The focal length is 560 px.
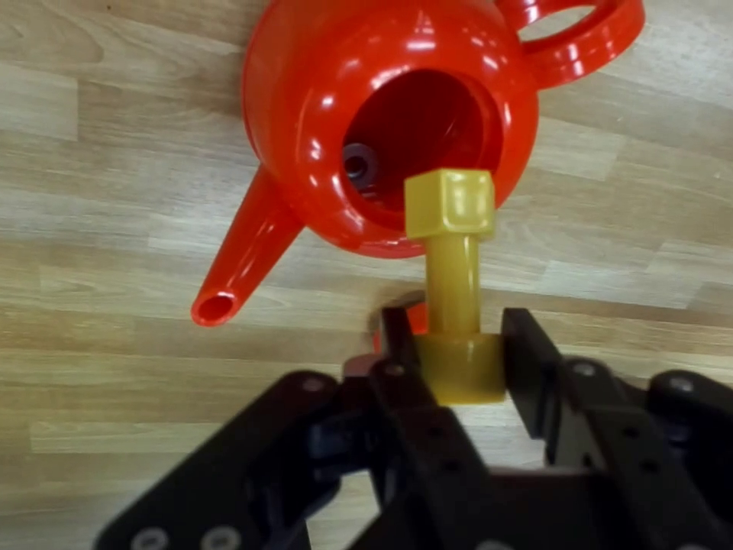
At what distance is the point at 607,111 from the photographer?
0.934 ft

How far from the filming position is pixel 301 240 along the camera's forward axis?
0.936ft

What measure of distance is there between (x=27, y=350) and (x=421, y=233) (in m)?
0.229

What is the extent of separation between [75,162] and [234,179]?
0.220ft

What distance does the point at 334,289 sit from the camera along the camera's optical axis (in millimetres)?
307

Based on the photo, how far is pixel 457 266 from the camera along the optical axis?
161mm

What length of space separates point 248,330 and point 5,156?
0.460 feet

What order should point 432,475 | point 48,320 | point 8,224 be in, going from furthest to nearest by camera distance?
1. point 48,320
2. point 8,224
3. point 432,475

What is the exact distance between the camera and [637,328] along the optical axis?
0.387 meters

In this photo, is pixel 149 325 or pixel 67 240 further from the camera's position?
pixel 149 325

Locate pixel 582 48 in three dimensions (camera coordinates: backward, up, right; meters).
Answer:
(-0.175, 0.070, 0.066)

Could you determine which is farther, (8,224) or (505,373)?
(8,224)

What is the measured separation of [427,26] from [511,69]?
3.1 cm

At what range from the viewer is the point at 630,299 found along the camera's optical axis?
1.207 ft

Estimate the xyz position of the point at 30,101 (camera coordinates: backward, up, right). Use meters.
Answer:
(-0.221, 0.069, -0.134)

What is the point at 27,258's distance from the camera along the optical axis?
0.841 ft

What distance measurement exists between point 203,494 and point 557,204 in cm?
26.9

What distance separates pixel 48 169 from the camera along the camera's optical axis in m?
0.237

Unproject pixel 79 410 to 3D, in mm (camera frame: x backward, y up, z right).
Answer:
(-313, -76, -162)

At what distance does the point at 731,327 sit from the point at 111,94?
425mm

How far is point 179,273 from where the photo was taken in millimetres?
279

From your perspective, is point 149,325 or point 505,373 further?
point 149,325

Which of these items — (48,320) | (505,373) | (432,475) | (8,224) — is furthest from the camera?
(48,320)
